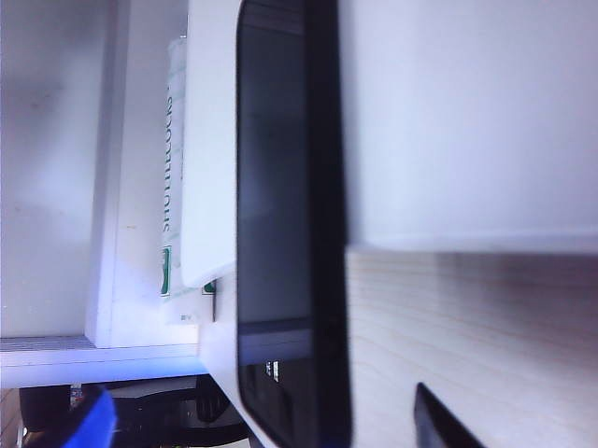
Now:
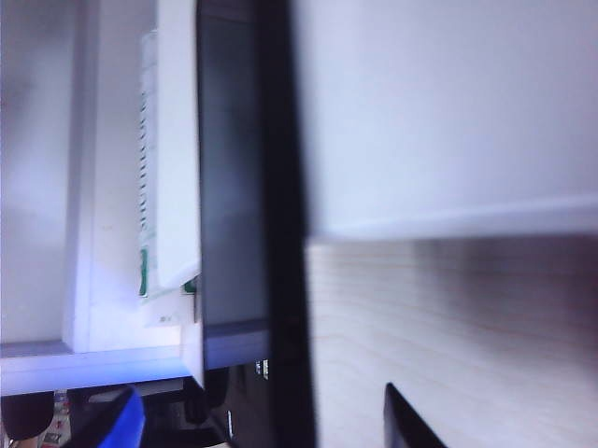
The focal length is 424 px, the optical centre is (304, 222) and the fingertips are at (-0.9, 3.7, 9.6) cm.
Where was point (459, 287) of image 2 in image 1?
[482, 295]
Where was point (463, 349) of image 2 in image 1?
[486, 354]
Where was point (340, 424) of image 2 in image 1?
[362, 422]
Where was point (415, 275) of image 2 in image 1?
[438, 283]
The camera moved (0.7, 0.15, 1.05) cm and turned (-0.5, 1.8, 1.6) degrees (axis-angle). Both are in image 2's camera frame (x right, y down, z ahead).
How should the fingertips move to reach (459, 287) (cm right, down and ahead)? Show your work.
Same point in image 1: (482, 295)
Lens distortion: small
With the camera's turn undone = (482, 295) rotated by (0.5, -1.8, -1.6) degrees = (468, 286)
Shift in x = 468 - 459 = 9 px, too small to triangulate
Estimated depth ≈ 13.2 cm
Right of the camera = (x - centre x) * depth / focal length = (459 - 304) * 13.2 / 424 = 4.8 cm
Down from the camera = (y - centre y) * depth / focal length = (287 - 222) * 13.2 / 424 = 2.0 cm
From the fingertips = (right, down, depth) - fingertips = (4.8, 2.0, 13.2) - (-0.9, 3.7, 9.6) = (5.7, -1.7, 3.6) cm
Would the fingertips close on that exact spot? no
